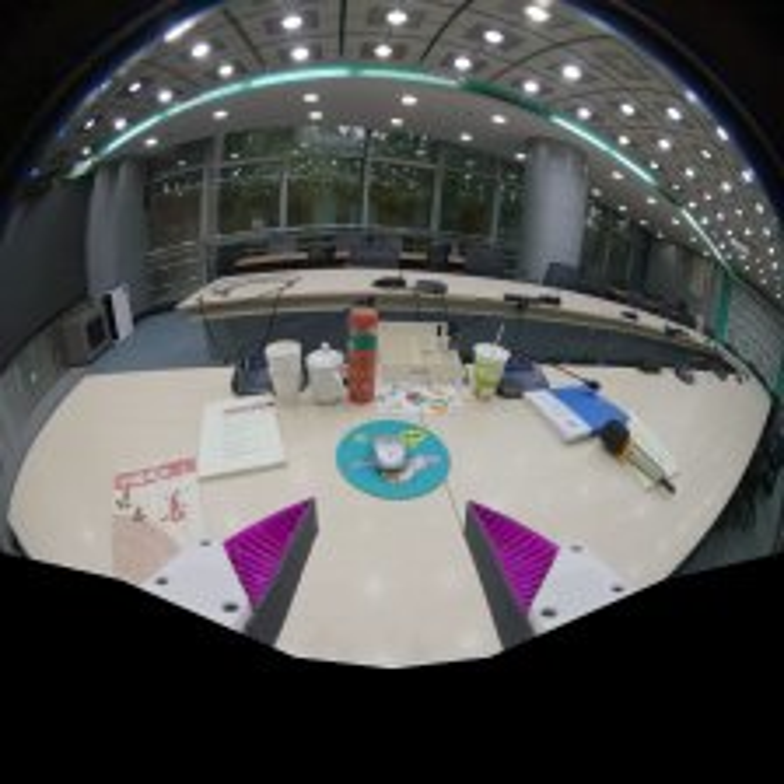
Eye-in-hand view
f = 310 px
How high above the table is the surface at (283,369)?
0.10 meters

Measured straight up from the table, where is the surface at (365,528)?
0.00 meters

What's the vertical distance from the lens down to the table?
0.41 meters

